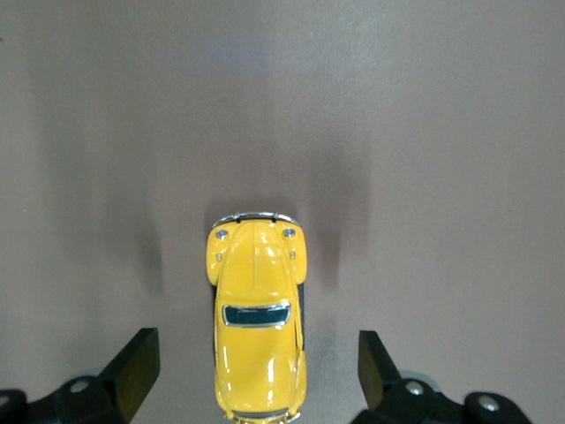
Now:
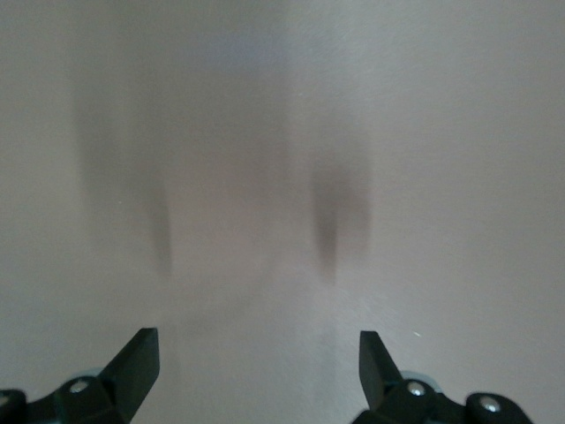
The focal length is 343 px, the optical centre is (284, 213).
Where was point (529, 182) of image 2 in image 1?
out of view
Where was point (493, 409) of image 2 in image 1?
on the gripper
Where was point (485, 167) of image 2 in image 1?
out of view
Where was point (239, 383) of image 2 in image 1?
out of view
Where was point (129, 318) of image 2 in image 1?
out of view
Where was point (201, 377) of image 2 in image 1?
out of view
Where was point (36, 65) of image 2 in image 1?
hidden
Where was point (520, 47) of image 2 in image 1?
[514, 387]
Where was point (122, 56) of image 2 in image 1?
[149, 396]
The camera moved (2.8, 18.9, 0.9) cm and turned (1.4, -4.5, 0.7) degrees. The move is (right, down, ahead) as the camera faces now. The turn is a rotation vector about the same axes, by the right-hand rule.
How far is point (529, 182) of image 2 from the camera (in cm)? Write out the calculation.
Same point in image 1: out of view, so can't triangulate
Depth by eye: about 18.2 cm
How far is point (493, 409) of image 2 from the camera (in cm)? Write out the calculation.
Same point in image 1: it moves with the camera, so can't triangulate
Depth by eye: about 9.2 cm
